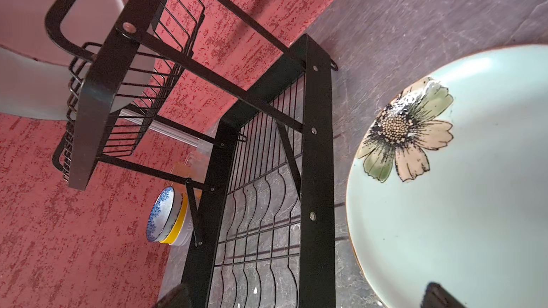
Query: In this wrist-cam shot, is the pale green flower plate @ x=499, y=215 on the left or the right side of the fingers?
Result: right
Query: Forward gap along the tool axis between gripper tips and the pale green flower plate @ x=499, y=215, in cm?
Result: about 7.0 cm
